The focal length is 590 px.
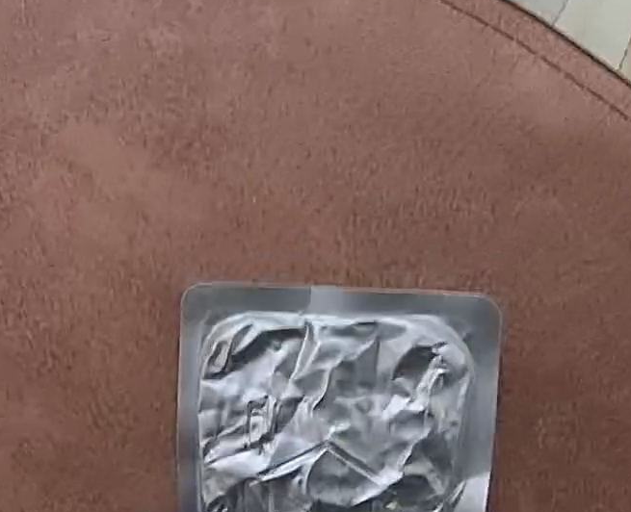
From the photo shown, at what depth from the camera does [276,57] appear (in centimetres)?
12.0

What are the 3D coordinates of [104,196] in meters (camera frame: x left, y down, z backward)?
(0.041, -0.013, -0.112)

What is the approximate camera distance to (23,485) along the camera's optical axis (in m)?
0.10

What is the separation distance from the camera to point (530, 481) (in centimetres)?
11.0

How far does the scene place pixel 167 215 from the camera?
0.11m

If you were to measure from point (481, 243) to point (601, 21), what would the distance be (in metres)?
0.07

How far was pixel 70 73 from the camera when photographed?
11.6 centimetres

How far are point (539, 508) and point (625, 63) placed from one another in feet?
0.36

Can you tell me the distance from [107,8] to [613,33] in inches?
4.71

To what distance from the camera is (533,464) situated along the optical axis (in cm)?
11.0

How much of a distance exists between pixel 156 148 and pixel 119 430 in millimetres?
56

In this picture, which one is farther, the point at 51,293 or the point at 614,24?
the point at 614,24

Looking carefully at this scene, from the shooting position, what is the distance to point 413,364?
0.11 m

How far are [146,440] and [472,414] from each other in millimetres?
63

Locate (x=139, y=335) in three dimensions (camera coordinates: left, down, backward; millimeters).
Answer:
(33, 14, -108)

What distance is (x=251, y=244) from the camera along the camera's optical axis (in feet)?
0.37

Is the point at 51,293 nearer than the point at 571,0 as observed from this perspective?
Yes

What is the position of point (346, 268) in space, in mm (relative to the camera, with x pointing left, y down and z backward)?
(-6, 2, -114)

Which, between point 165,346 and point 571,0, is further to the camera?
point 571,0

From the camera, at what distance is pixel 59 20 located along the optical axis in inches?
4.66

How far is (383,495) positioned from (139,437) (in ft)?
0.16
